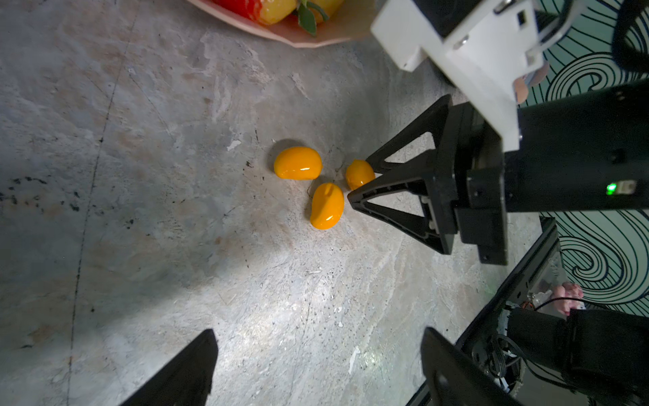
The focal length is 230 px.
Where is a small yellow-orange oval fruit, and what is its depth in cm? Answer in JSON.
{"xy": [328, 205], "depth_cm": 18.5}
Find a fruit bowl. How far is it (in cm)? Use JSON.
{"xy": [348, 24], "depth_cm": 15.5}
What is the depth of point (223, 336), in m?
0.159
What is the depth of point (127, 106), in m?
0.139
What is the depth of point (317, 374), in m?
0.193
